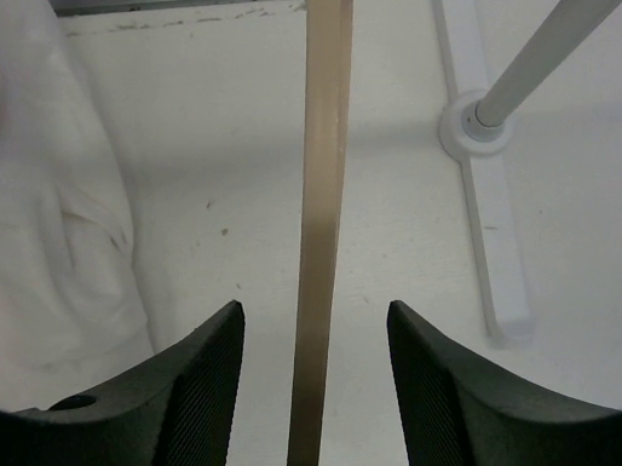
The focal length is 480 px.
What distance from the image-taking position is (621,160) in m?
0.423

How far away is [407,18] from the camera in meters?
0.438

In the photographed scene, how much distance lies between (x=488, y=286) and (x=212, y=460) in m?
0.326

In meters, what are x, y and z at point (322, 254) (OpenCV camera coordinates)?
(0.002, 0.004, 0.097)

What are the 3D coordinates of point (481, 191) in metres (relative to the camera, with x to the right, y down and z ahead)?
(0.142, -0.034, 0.395)

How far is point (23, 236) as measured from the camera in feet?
0.948

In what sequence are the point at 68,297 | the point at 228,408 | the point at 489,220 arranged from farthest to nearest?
the point at 489,220, the point at 68,297, the point at 228,408

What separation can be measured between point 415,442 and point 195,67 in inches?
15.52

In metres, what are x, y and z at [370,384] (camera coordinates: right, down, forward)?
(0.050, 0.125, 0.389)

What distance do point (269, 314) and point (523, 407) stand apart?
1.090ft

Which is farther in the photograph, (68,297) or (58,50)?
(58,50)

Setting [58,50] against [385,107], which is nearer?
[58,50]

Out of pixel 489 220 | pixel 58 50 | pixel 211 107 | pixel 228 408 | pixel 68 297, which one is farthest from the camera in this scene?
pixel 211 107

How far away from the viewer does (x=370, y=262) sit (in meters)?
0.404

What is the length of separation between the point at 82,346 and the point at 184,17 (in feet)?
0.977

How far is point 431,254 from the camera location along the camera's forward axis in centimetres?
40.6

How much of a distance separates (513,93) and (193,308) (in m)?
0.294

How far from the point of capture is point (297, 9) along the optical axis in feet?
1.434

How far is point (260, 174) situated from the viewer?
413 millimetres

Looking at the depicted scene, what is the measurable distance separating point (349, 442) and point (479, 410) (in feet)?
1.119

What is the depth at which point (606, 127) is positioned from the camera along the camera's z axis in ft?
1.401

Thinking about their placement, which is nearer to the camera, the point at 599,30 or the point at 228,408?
the point at 228,408

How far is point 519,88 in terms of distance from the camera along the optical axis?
31.7 cm
